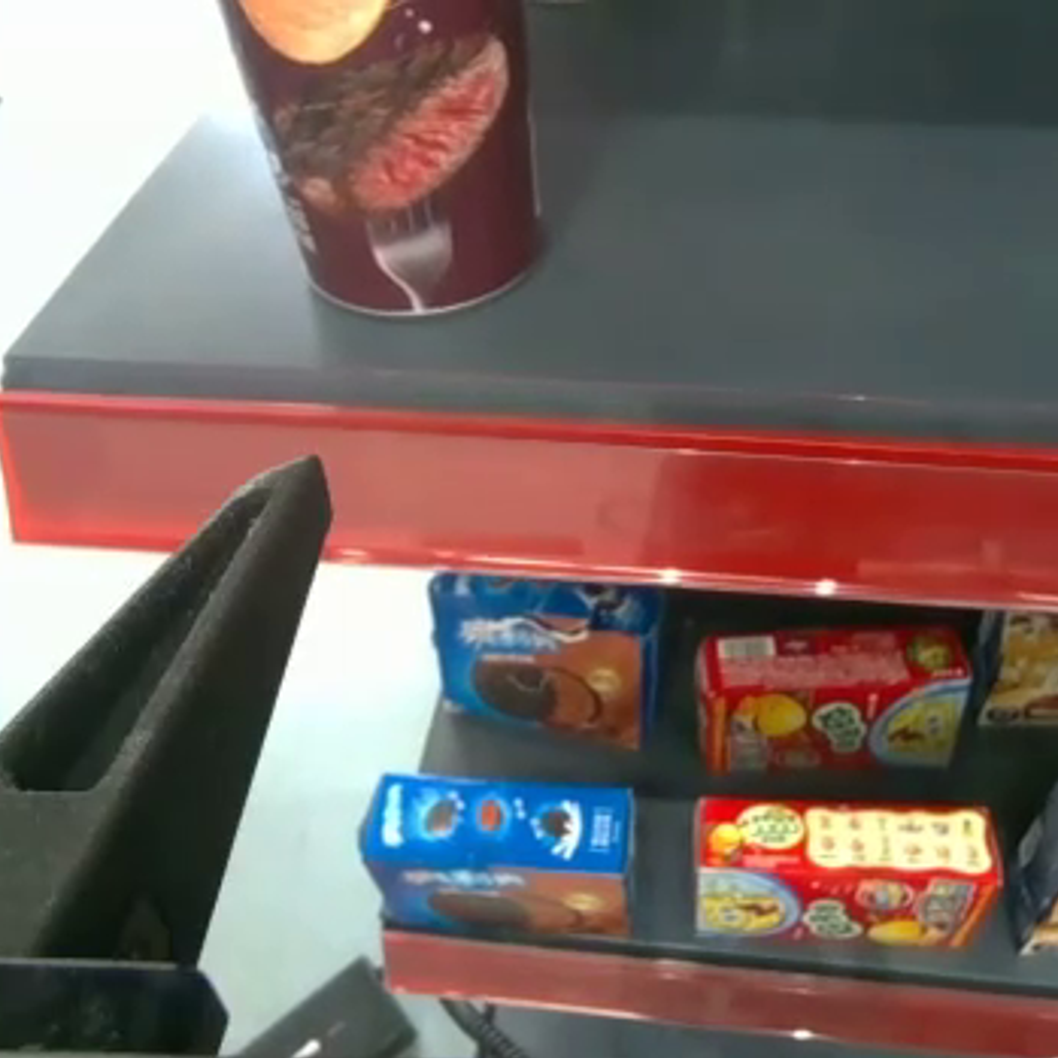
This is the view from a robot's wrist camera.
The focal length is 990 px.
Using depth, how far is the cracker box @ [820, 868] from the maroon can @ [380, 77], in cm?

Estimated: 40.2 cm.

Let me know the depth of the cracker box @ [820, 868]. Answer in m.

About 0.483 m from the camera.

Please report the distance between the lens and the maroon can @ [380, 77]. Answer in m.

Around 0.206 m.

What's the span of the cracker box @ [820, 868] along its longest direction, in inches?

I'd guess 5.8 in.

